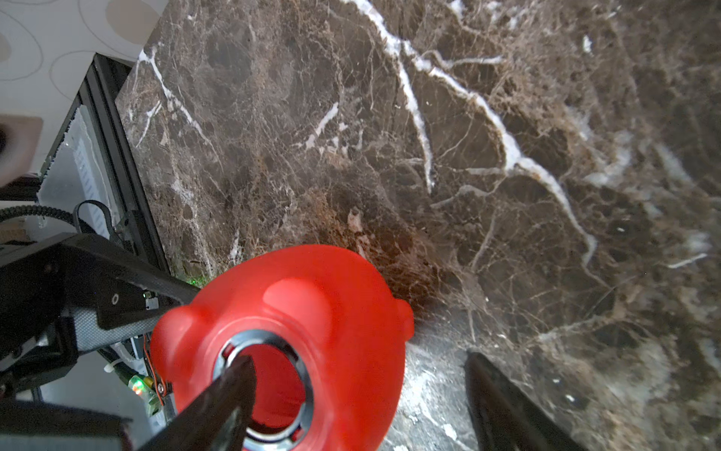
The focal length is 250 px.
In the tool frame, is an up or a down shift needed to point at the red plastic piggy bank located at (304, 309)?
up

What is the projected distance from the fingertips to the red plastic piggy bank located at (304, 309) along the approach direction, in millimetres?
roughly 6 mm

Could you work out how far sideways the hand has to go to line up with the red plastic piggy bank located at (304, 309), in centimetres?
left: 2.1 cm

